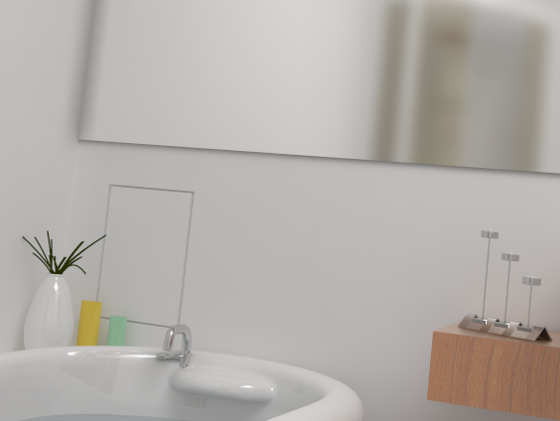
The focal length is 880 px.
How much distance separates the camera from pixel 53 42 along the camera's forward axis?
2164 mm

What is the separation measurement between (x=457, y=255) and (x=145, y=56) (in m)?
0.94

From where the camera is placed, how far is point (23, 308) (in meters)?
2.16

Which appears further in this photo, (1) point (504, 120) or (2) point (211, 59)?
(2) point (211, 59)

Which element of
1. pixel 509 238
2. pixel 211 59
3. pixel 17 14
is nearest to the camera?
pixel 509 238

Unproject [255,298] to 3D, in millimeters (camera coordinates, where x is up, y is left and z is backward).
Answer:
(-207, 57, -2098)

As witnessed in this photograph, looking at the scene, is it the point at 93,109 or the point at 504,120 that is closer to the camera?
the point at 504,120

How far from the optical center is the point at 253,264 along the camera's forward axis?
2106 millimetres

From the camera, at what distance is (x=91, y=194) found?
228cm

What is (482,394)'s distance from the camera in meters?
1.54

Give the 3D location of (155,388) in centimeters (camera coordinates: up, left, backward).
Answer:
(-39, 28, -199)

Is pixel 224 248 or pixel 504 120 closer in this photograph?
pixel 504 120

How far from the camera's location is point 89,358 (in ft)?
6.38

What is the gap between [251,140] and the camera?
212 centimetres

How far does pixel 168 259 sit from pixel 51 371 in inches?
17.0

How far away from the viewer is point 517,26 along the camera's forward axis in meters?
1.90

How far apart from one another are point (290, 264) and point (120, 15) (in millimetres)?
790

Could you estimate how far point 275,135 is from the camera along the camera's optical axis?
6.88ft

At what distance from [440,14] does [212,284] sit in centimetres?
83

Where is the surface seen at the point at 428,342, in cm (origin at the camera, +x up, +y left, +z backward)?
(-29, -33, -194)

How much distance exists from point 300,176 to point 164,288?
443 millimetres

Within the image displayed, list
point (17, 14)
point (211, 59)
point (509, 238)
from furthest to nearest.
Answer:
point (211, 59) > point (17, 14) > point (509, 238)

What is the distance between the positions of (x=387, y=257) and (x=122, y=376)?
0.64 meters
